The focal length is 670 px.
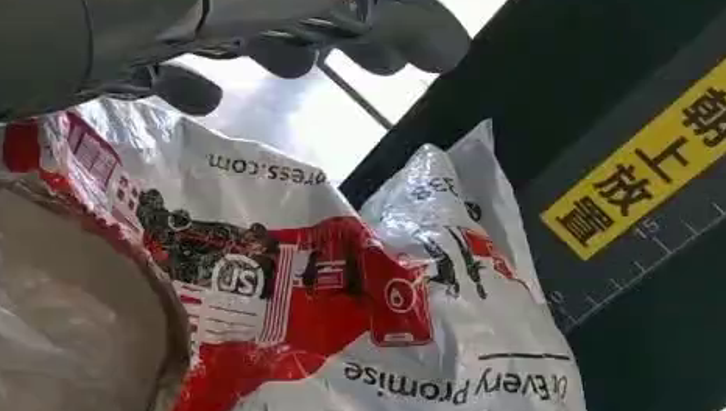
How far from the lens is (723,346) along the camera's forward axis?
0.705 ft

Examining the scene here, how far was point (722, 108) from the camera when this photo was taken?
7.75 inches

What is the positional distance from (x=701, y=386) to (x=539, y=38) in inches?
4.84

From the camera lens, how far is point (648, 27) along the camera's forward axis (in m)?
0.197

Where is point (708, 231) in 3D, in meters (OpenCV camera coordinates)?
(0.102, 0.008, 0.207)

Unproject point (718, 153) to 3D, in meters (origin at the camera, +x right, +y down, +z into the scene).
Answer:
(0.101, -0.015, 0.200)

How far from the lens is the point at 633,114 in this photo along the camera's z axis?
20.5cm

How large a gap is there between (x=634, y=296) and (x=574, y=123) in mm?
59

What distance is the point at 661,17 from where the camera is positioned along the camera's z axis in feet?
0.643

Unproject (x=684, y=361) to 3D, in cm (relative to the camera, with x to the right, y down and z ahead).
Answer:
(10.2, 5.0, 22.0)

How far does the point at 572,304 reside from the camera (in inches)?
8.95

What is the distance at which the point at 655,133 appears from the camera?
20.4 centimetres

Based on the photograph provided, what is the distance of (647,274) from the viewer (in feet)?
0.711

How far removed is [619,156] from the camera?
21.0 cm
